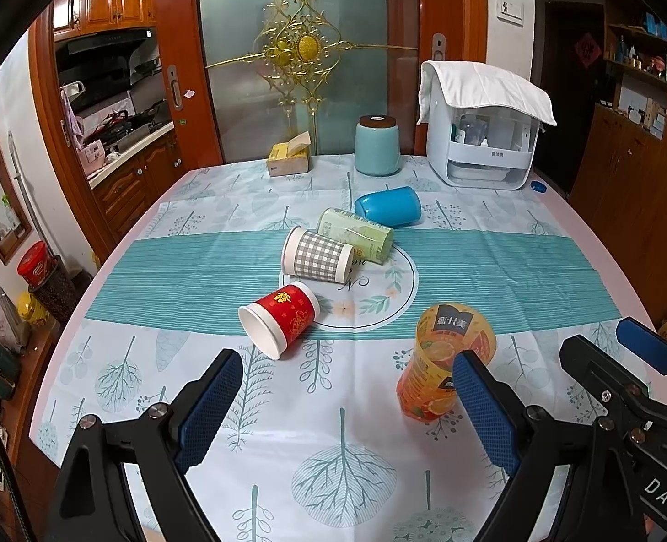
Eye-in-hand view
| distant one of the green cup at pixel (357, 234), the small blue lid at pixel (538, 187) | the small blue lid |
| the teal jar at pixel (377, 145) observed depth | 59.7 cm |
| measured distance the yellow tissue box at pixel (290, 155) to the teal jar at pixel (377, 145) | 21.9 cm |
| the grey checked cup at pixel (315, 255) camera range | 36.8 cm |
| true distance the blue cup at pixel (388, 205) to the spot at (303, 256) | 18.4 cm |
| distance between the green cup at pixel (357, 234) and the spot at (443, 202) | 27.2 cm |
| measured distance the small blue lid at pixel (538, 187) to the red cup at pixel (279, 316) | 75.7 cm |
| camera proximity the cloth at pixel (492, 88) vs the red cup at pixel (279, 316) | the red cup |
